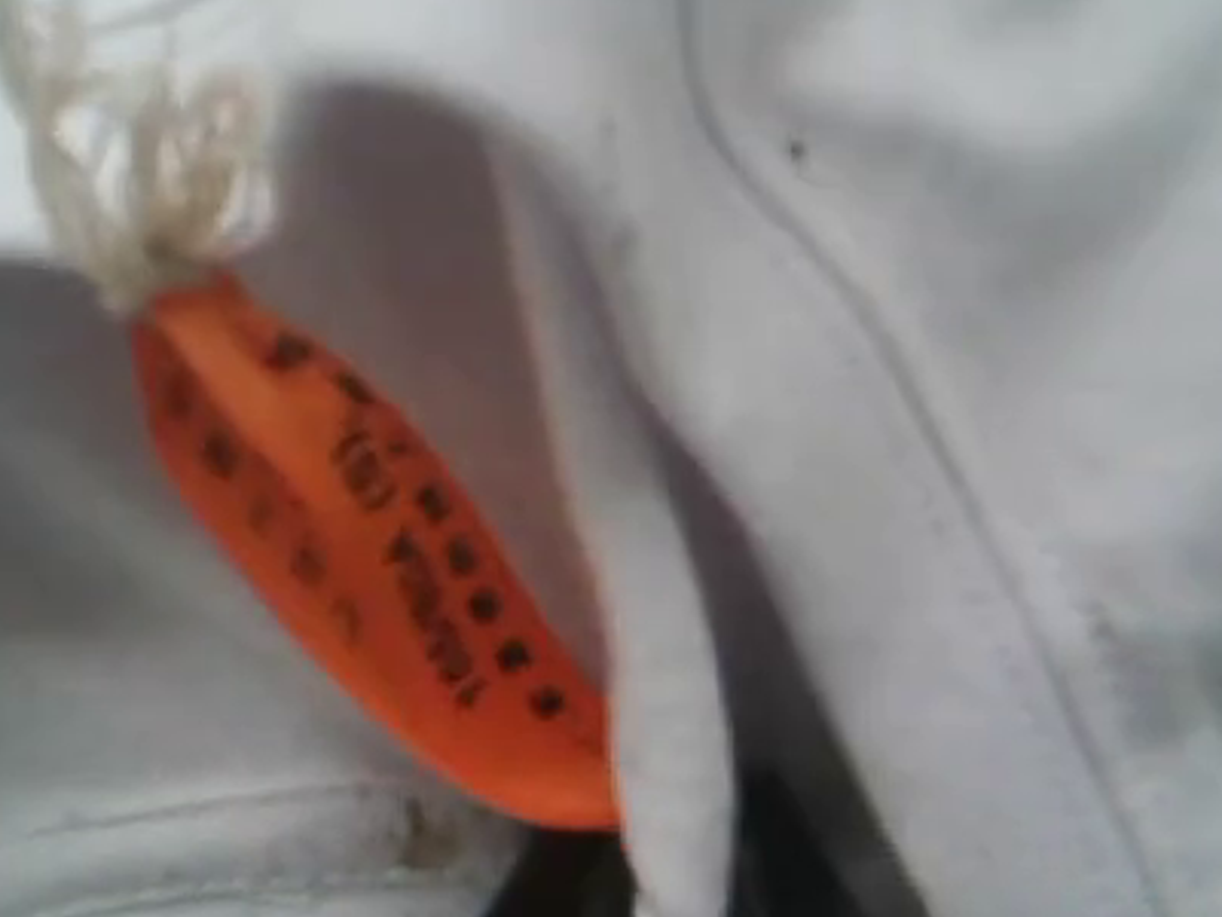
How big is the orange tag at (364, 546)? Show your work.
Real size ≈ 4.6 cm
Edge pixels: (163, 294), (589, 827)
Apparent size = √((589 - 163)² + (827 - 294)²) = 682 px
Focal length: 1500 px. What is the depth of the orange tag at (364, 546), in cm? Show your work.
Distance from the camera = focal length × real size / apparent size = 1500 × 4.6 / 682 = 10.1 cm
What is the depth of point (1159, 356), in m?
0.11
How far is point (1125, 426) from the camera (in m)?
0.11
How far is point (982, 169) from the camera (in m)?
0.11
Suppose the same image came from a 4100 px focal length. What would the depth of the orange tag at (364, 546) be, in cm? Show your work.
Distance from the camera = focal length × real size / apparent size = 4100 × 4.6 / 682 = 27.7 cm
